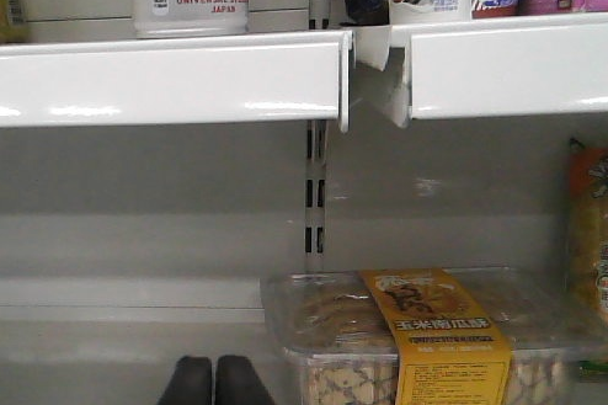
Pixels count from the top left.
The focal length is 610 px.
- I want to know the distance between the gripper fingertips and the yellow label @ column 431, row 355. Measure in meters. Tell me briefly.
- My estimate: 0.324 metres.
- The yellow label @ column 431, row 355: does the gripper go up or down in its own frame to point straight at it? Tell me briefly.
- You'd move down.
